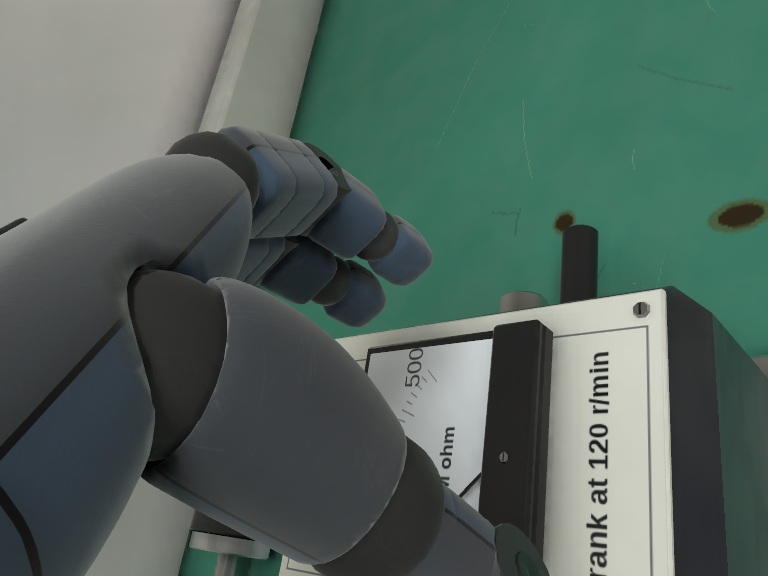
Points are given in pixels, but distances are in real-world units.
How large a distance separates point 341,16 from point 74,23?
0.972 feet

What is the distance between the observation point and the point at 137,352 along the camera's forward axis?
0.065m

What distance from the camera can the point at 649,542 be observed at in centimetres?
17.7

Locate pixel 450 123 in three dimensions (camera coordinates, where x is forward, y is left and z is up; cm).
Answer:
(54.1, -5.7, 14.0)

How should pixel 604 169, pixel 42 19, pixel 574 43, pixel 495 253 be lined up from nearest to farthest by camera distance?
pixel 604 169 → pixel 495 253 → pixel 574 43 → pixel 42 19

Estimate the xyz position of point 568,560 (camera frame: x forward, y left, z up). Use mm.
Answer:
(190, -55, -82)

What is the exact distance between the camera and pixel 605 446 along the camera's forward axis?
7.73 inches

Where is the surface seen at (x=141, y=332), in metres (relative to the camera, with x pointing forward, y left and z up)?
(0.068, 0.026, -0.005)

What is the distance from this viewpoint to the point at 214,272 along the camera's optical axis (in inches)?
3.51

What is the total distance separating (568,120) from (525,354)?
290mm

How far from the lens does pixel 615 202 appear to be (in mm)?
400

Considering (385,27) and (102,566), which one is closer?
(102,566)

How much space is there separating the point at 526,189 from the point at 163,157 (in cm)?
38.2

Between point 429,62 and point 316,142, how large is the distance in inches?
5.97

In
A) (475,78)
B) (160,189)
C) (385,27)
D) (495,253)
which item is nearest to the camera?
(160,189)

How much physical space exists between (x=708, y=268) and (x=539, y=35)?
0.259 meters

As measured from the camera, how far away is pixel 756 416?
22.9 cm

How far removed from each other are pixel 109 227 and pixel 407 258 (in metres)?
0.107

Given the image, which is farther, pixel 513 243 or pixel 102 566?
pixel 102 566

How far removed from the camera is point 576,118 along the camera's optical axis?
1.474 feet

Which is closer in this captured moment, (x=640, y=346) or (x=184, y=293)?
(x=184, y=293)

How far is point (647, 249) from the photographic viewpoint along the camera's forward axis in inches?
14.67

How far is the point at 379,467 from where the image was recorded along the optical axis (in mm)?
83
